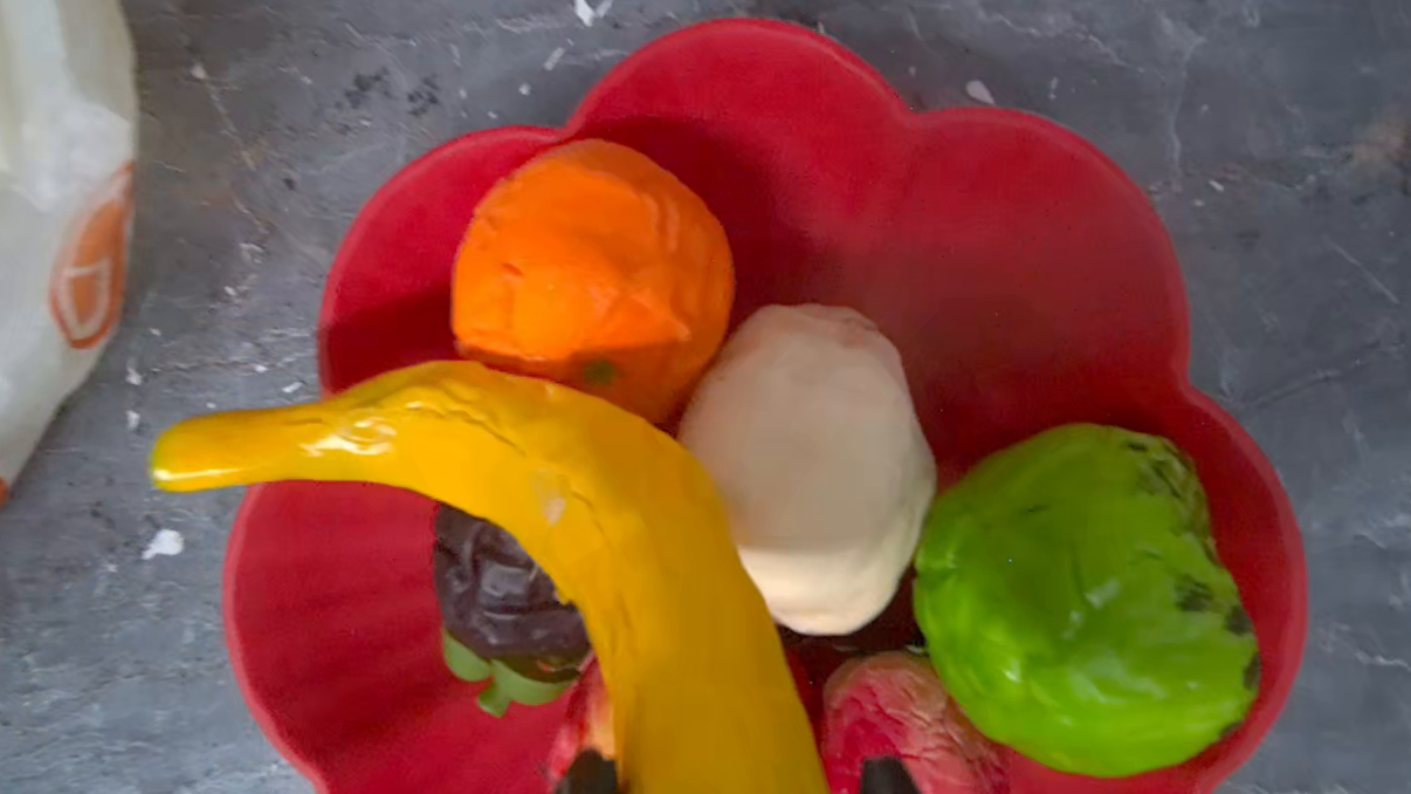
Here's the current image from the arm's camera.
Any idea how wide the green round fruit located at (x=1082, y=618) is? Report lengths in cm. Just about 6.2 cm.
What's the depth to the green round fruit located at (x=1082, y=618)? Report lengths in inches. Approximately 6.0 in.
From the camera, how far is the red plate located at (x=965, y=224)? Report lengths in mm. Maybe 210 mm.
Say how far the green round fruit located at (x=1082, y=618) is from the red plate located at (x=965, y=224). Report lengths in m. Looks like 0.099 m.
